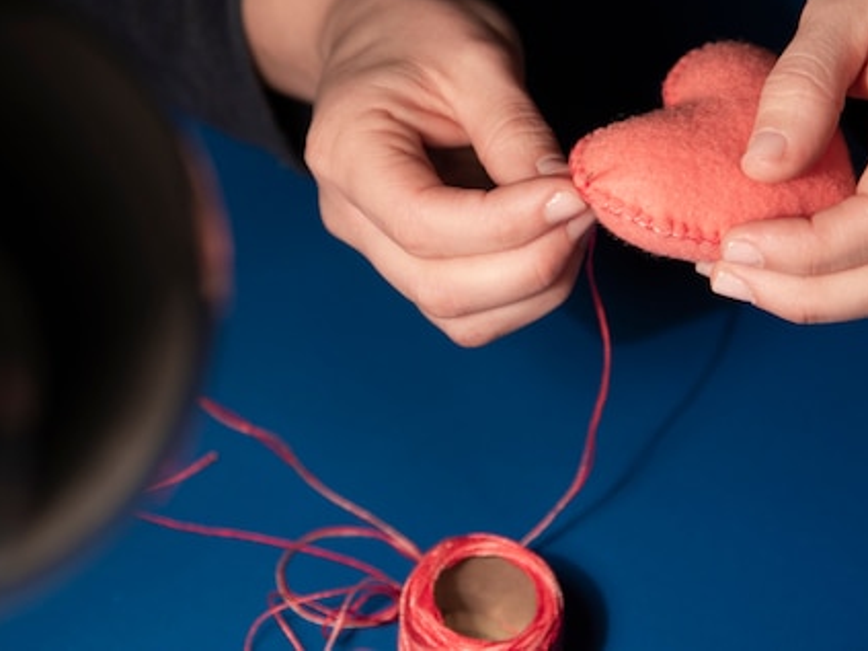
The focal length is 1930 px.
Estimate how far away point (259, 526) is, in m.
0.622
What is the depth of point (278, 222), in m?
0.712
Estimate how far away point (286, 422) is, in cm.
65.0
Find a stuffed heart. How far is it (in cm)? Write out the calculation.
Position in the image: (696, 161)
Opposite edges: (579, 189), (838, 130)
Size in pixels = sqrt((838 - 579)**2 + (189 - 130)**2) = 266 px
Real size ~ 7.3 cm
Depth = focal length * real size / size in pixels = 1930 * 7.3 / 266 = 53.0 cm
